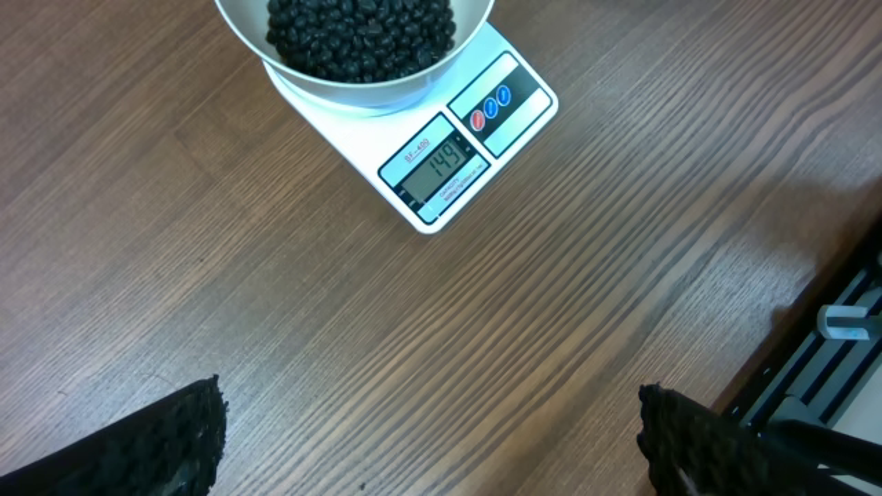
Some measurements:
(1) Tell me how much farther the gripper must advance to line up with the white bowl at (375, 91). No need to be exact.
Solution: ~20 centimeters
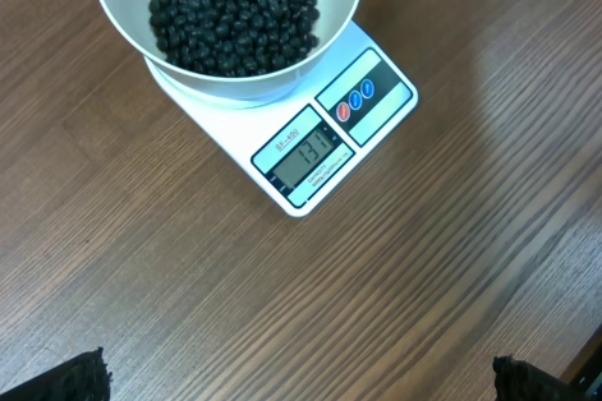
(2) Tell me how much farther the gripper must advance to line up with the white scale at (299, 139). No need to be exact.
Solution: ~26 centimeters
